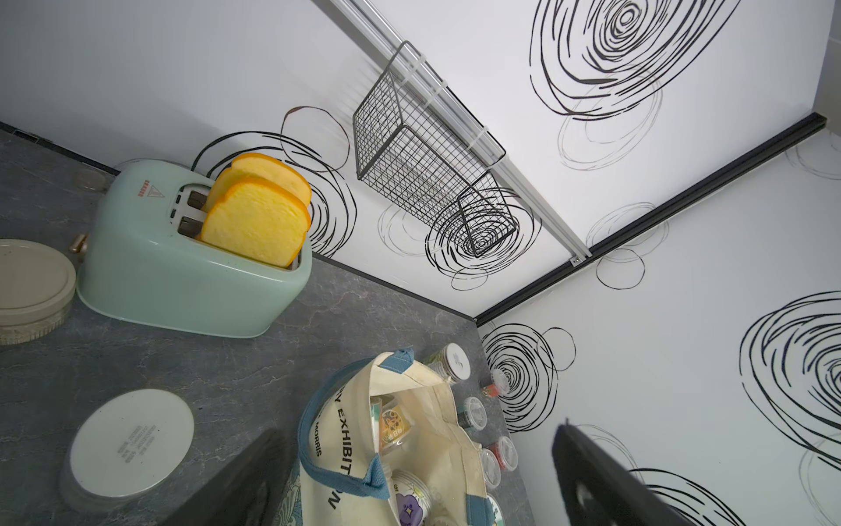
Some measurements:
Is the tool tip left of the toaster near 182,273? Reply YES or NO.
NO.
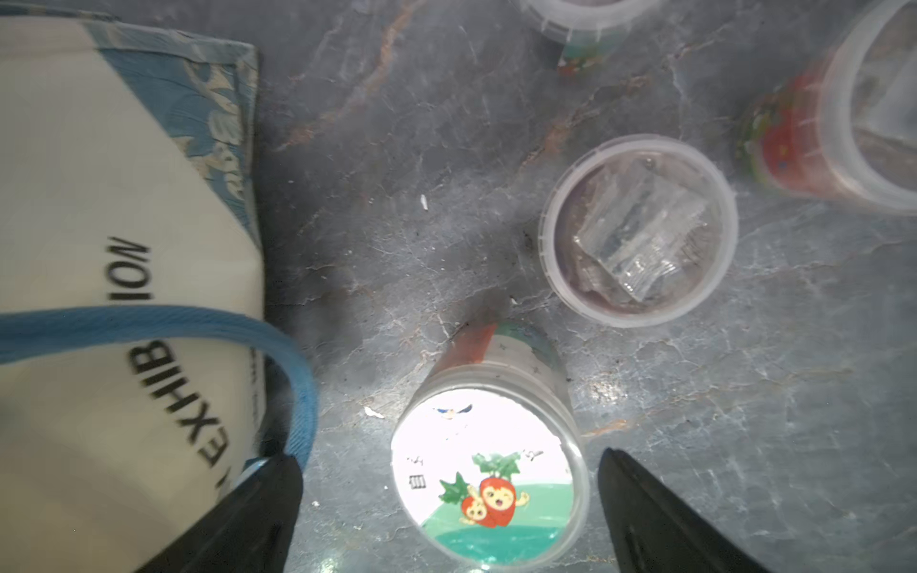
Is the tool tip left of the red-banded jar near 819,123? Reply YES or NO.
YES.
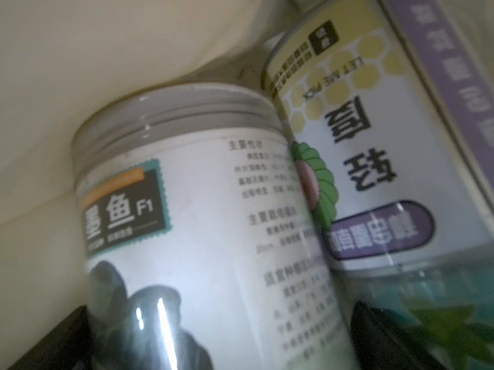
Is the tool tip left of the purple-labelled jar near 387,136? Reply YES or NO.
YES.
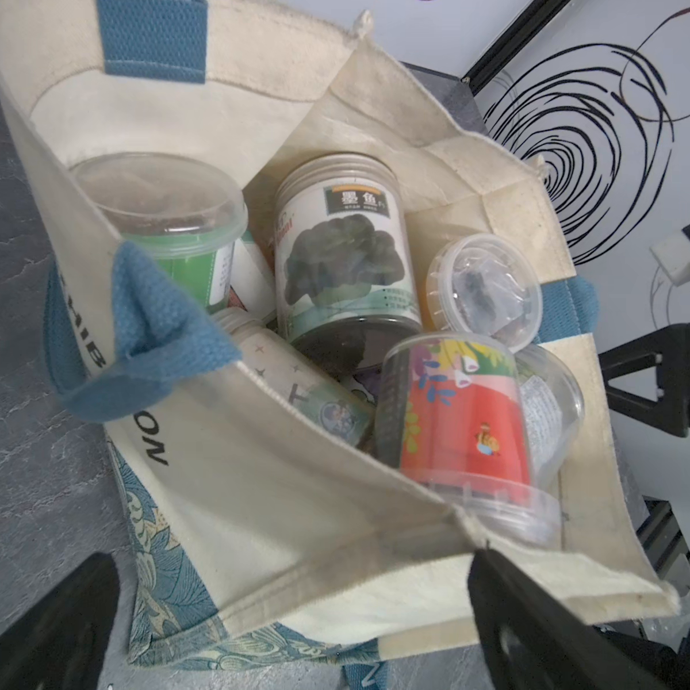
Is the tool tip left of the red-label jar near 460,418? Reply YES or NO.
YES.
